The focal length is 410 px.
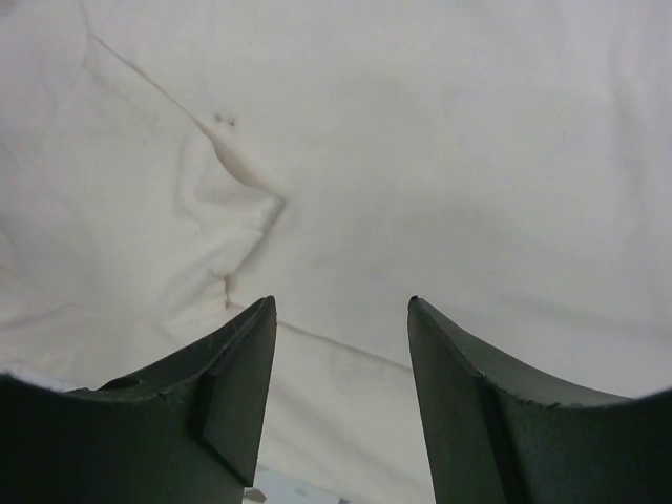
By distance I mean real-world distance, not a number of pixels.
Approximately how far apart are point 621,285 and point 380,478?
0.600 ft

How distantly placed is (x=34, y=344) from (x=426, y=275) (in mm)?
318

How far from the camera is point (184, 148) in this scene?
26.9cm

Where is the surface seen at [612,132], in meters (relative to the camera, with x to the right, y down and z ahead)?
(0.135, -0.063, 0.205)

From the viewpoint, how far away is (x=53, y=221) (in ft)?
1.005

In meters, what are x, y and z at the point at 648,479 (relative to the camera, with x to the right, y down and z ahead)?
(0.028, 0.020, 0.037)

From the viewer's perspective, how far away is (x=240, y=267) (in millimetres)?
270

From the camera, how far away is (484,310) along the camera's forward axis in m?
0.233

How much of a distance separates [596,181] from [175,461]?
22.5 centimetres

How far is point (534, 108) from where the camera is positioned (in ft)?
0.698

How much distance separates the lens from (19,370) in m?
0.336

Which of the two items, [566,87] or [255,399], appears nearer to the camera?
[255,399]

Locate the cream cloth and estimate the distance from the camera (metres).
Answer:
(420,159), 0.231 metres

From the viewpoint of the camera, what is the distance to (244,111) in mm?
255

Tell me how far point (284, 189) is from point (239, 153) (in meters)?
0.037

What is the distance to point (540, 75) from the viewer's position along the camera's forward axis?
0.690 ft

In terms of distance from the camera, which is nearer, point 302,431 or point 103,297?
point 302,431
